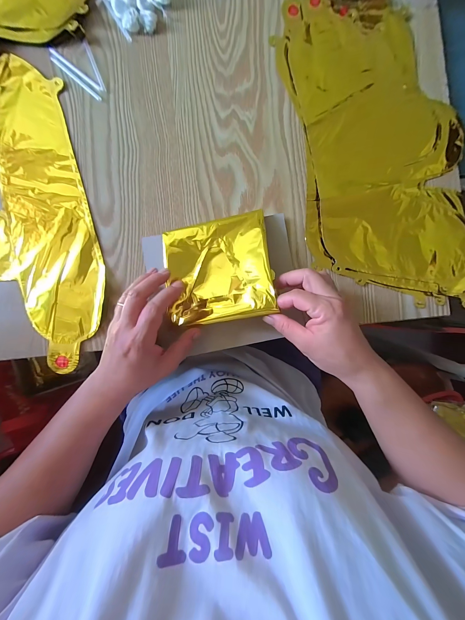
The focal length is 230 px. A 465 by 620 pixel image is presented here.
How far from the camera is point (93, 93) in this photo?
31.7 cm

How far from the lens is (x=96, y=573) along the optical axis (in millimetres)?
142

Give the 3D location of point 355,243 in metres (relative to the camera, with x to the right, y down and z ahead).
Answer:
(0.173, -0.093, 0.327)

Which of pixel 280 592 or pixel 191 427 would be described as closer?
pixel 280 592

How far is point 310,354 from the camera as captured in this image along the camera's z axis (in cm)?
24.2

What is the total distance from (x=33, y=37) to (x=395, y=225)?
557 millimetres

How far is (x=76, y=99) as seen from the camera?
0.318m

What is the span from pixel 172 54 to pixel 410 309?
0.489 meters

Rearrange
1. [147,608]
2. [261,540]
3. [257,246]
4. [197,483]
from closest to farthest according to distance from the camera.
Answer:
[147,608] → [261,540] → [197,483] → [257,246]

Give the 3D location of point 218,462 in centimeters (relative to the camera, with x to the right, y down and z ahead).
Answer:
(-1.2, 13.0, 19.9)

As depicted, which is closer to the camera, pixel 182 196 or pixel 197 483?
pixel 197 483

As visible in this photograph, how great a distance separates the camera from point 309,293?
0.783ft

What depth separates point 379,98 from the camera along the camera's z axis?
33.7cm

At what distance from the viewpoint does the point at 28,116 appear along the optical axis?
31.1 cm

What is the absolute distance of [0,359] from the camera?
298 mm

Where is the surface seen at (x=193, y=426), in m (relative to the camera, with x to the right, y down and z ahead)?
(-0.043, 0.128, 0.257)

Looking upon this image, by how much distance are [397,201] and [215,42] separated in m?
0.342

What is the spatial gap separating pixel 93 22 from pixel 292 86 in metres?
0.287

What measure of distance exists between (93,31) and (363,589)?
637 millimetres

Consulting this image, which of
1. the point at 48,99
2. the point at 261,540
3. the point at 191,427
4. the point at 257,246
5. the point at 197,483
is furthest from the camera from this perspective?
the point at 48,99

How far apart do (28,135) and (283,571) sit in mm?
524

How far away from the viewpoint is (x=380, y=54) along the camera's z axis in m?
0.338

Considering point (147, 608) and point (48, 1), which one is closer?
point (147, 608)
